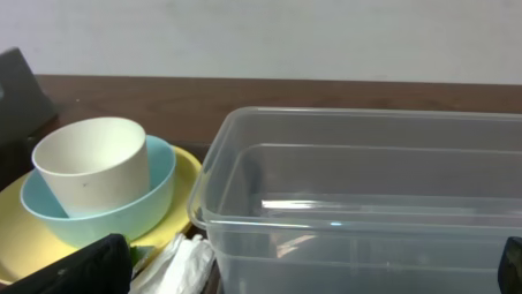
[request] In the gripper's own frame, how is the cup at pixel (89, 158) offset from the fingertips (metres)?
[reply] left 0.183 metres; down 0.075 metres; forward 0.196 metres
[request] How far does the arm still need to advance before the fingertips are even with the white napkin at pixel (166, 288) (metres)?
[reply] 0.111 metres
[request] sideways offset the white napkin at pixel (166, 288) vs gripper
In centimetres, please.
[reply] left 9.7 centimetres
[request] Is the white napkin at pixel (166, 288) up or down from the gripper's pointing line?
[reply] down
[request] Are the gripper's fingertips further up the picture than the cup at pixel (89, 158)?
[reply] no
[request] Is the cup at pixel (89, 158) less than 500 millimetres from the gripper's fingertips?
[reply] yes
